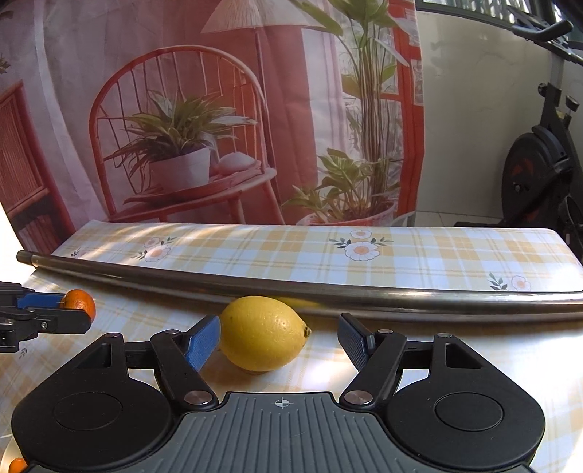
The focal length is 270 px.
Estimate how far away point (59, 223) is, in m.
0.505
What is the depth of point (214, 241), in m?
0.352
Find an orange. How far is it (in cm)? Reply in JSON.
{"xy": [75, 299], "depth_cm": 17.1}
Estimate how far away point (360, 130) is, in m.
0.641
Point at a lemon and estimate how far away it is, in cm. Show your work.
Position in the image: (264, 334)
Opposite edges: (225, 308), (293, 359)
Apparent span = √((293 - 225)² + (359 - 308)²) = 85 px
Physical span ≈ 5.7 cm
Distance from the camera = focal length · physical span / apparent span = 270 · 5.7 / 85 = 18.1 cm
